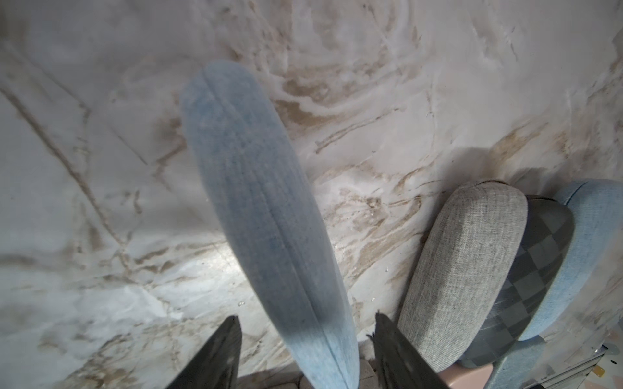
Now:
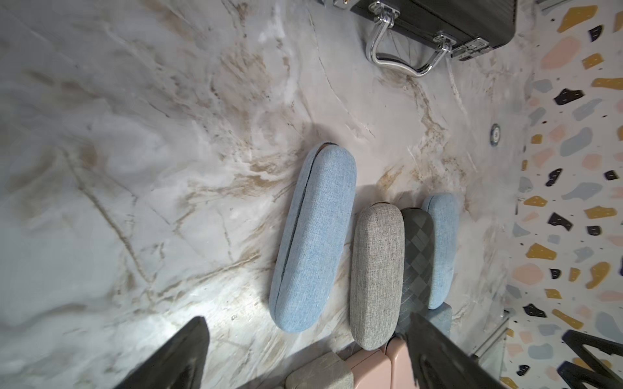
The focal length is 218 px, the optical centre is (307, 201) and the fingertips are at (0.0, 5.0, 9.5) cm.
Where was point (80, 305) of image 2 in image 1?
[28, 259]
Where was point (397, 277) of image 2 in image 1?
[488, 300]
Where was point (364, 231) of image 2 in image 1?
[457, 223]
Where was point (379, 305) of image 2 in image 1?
[449, 332]
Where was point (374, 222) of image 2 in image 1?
[480, 214]
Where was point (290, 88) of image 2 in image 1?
out of view
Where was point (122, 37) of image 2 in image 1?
out of view
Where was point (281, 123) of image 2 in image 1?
[351, 3]
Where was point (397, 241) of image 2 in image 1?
[507, 250]
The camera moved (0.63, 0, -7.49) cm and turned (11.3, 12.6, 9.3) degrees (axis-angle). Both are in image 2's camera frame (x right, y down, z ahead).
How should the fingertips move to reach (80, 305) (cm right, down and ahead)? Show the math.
In image 1: (28, 259)
Lens distortion: small
Corrected for the turn = (28, 259) rotated by (-11.3, -12.6, -9.3) degrees = (-185, 430)
Shift in x = -185 - 80 = -265 px
Pixels from centre = -185 - 307 = -492 px
Depth = (focal length * move right - pixels from centre * move ahead) / shift = (218 * 0.63 - (-492) * (-7.49)) / (-265) = (137.34 - 3685.08) / (-265) = -3547.74 / (-265) = 13.4 cm
Right of the camera ~ -13.9 cm
Down from the camera ~ 6.0 cm
From the fingertips = (right, down, depth) - fingertips = (-13.9, 6.0, 13.4) - (0.0, 5.0, 9.5) = (-13.9, 1.0, 3.9) cm
Between the fingers? no
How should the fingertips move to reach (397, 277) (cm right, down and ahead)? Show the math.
In image 1: (488, 300)
Lens distortion: small
Corrected for the turn = (488, 300) rotated by (-11.3, -12.6, -9.3) degrees = (446, 310)
Shift in x = 446 - 397 = 49 px
Pixels from centre = 446 - 307 = 139 px
Depth = (focal length * move right - pixels from centre * move ahead) / shift = (218 * 0.63 - 139 * (-7.49)) / 49 = (137.34 - (-1041.11)) / 49 = 1178.45 / 49 = 24.1 cm
Right of the camera ~ 9.9 cm
Down from the camera ~ 7.7 cm
From the fingertips = (right, down, depth) - fingertips = (9.9, 7.7, 24.1) - (0.0, 5.0, 9.5) = (9.9, 2.7, 14.6) cm
Between the fingers? no
